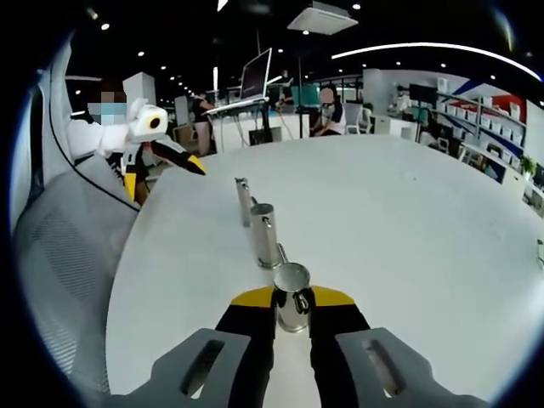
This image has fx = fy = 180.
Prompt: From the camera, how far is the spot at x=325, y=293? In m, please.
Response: The distance from the camera to the spot at x=325, y=293 is 0.098 m.

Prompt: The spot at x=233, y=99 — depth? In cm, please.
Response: The range from the camera to the spot at x=233, y=99 is 401.5 cm.

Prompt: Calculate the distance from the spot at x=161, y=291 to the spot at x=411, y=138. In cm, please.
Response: A string stretched from the spot at x=161, y=291 to the spot at x=411, y=138 would measure 413.9 cm.

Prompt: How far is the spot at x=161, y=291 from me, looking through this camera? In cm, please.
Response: The depth of the spot at x=161, y=291 is 14.5 cm.

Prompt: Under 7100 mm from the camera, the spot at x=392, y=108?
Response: Yes.

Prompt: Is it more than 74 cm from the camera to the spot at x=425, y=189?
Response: No.

